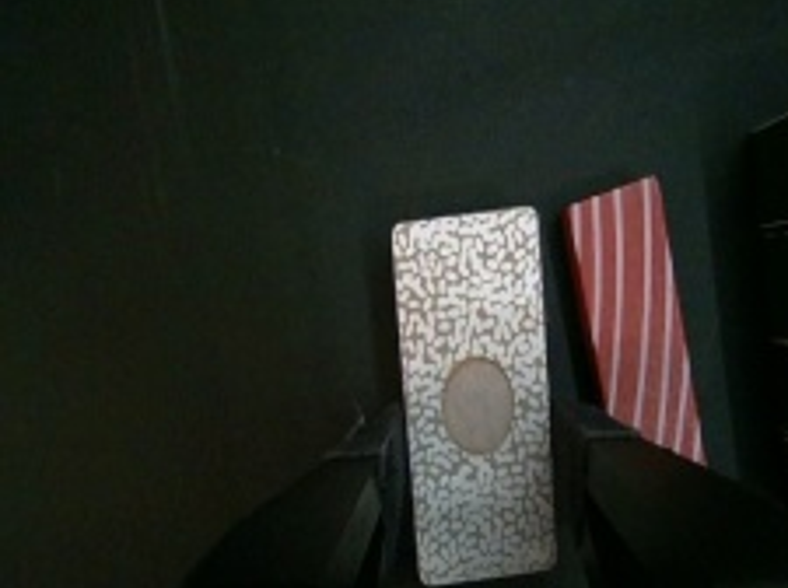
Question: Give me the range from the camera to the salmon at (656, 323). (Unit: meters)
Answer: 0.146 meters.

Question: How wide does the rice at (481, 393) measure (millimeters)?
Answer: 35 millimeters.

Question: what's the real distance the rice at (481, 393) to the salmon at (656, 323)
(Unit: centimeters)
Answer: 5.0 centimeters.

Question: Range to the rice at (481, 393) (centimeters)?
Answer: 13.6 centimeters.

